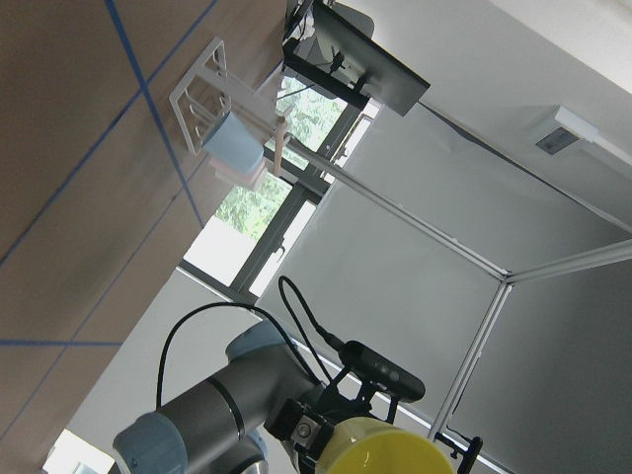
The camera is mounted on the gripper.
1. Could you estimate how far the surface at <572, 43> is from the camera in metres? No need to be exact. Format: JSON
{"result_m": 2.1}
2. Find the depth of the surface at <276, 43>. I need it in metres. No need to be exact. Format: JSON
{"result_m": 1.0}
3. How much farther than the surface at <39, 327> is the surface at <347, 65> from the camera in metres? No need to be exact. Format: JSON
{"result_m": 0.5}
4. Compute the norm of the vector from the surface at <512, 165> to the surface at <563, 160>. I need it in metres. No need to be exact. Format: JSON
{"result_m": 0.3}
5. I want to know how far the surface at <327, 283> is from the camera. I need it in metres. No need to be exact. Format: JSON
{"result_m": 2.8}
6. What's the camera's distance to the surface at <512, 165> in metres? No need to be exact. Format: JSON
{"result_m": 3.1}
7. Is the gap between the camera and the surface at <563, 160> smaller than 6 meters? Format: JSON
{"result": true}
